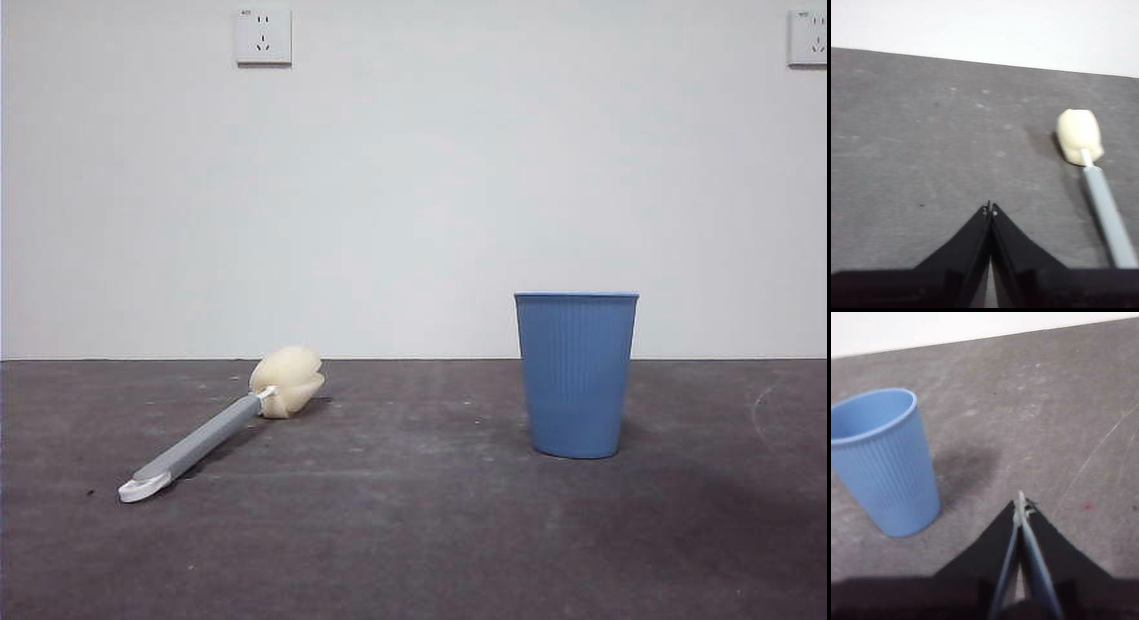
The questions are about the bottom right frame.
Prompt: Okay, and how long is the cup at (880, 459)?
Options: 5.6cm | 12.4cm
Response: 12.4cm

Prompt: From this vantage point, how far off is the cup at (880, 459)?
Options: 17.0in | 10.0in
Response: 10.0in

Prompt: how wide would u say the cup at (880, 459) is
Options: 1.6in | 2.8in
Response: 2.8in

